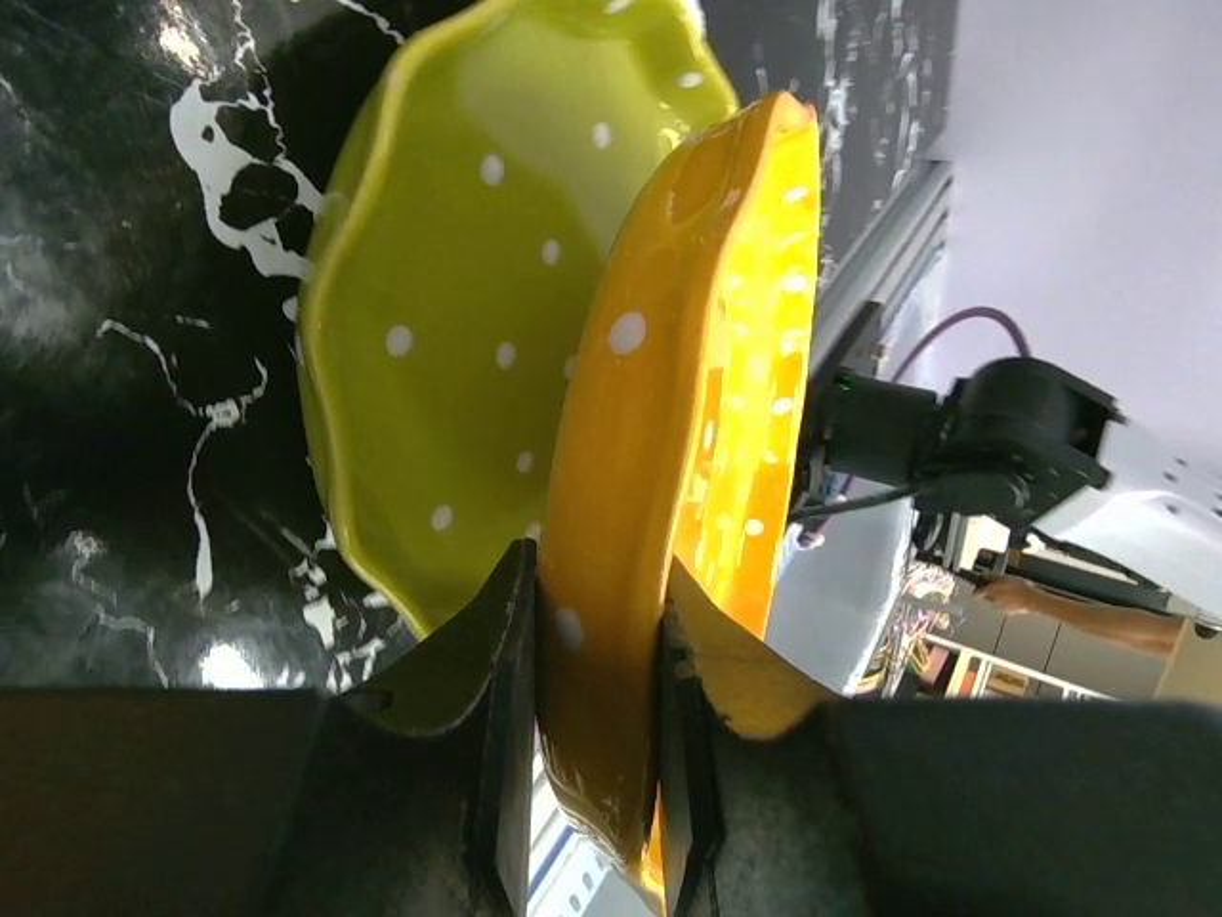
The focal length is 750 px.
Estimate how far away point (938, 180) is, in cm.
61.6
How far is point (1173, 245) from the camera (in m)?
0.587
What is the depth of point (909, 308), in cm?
62.7
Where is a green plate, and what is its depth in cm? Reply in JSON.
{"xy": [506, 142], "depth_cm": 18.2}
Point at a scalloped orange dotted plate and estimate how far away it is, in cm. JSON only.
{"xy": [676, 444], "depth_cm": 10.7}
